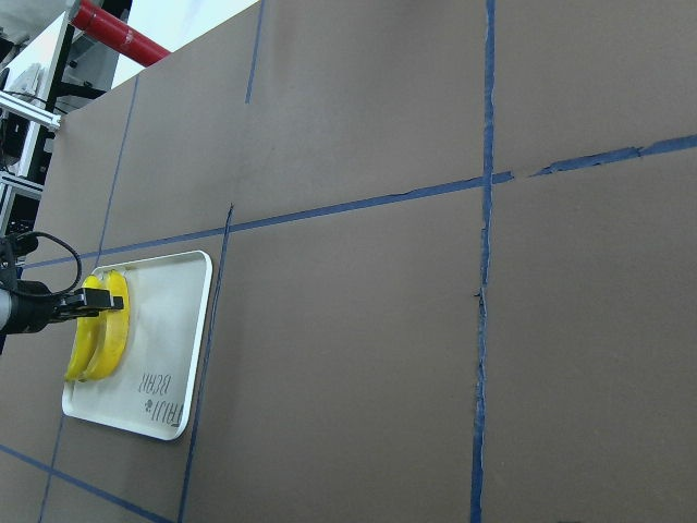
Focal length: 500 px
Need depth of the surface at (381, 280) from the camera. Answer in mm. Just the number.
532
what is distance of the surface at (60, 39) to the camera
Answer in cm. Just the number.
192.5
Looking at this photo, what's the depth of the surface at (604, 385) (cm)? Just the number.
37.7
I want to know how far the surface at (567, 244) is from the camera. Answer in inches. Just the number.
16.5
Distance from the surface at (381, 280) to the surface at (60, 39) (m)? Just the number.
2.000
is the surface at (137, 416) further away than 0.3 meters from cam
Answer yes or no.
yes
